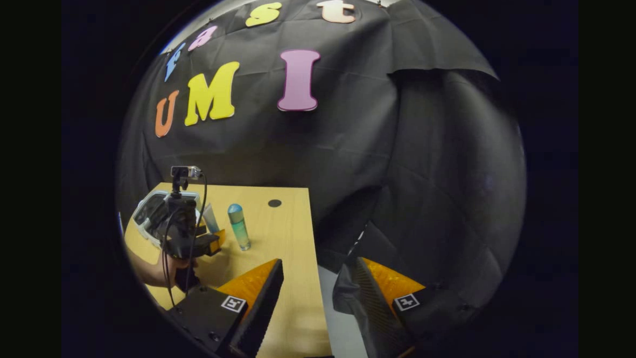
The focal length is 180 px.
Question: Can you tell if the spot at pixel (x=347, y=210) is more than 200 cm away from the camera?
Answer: no

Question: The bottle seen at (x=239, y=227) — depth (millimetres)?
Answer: About 407 mm.

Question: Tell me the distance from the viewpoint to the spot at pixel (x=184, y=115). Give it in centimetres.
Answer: Close to 61.5 cm.

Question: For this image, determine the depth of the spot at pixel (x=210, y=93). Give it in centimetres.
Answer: 60.5 cm, roughly.

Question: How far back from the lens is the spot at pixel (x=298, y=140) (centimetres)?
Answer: That's 74.0 cm.

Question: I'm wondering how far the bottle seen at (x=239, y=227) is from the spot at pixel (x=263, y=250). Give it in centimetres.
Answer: roughly 11.8 cm

